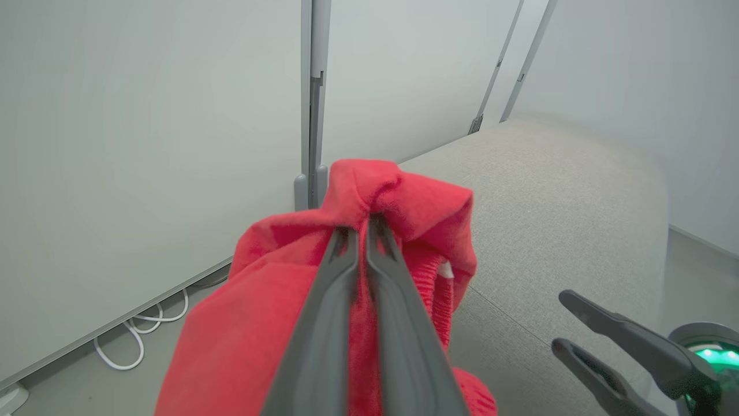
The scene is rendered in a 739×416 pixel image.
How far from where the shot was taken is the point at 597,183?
653mm

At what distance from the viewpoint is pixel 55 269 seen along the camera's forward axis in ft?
1.423

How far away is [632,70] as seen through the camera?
1.029m

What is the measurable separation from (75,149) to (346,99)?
1.813 ft

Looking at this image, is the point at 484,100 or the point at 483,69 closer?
the point at 483,69

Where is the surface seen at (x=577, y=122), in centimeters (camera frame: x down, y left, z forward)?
(-34.1, -93.4, 122.9)

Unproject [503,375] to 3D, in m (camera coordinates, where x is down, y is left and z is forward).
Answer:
(0.246, -0.190, 0.383)

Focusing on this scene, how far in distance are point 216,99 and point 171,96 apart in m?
0.074

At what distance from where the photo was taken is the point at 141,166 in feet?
1.531

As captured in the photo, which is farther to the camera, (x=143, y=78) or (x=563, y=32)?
(x=563, y=32)

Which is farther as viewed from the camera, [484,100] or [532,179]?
[484,100]

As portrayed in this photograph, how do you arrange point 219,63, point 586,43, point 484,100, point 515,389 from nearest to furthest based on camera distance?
point 515,389, point 219,63, point 586,43, point 484,100

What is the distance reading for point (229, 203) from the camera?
24.99 inches

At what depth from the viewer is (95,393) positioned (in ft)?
1.668

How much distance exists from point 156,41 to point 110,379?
64.3cm

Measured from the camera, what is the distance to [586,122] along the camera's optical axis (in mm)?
1204

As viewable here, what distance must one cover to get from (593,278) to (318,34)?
67.8cm

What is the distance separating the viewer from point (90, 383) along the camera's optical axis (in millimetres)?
520

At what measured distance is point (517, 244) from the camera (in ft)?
1.506

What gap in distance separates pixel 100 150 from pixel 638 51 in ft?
5.271

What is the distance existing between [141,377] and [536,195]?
888 mm

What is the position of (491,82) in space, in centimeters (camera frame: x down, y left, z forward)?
(-59.1, -62.7, 141.8)

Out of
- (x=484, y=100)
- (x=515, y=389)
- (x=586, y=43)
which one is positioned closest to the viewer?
(x=515, y=389)
